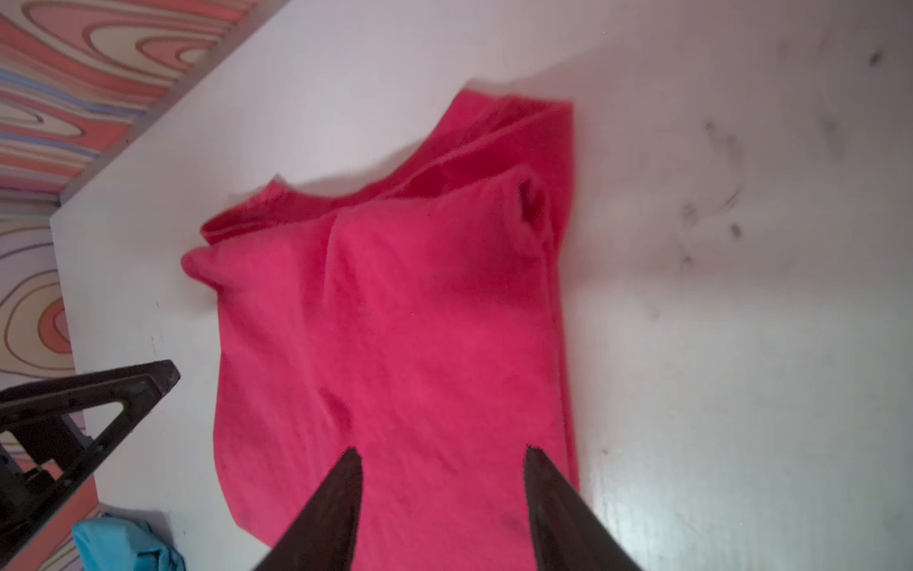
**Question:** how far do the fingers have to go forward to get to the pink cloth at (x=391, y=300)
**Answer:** 8.1 cm.

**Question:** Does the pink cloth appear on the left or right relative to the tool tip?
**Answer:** Left.

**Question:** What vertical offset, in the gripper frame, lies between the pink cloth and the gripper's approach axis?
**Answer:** 0.5 cm up.

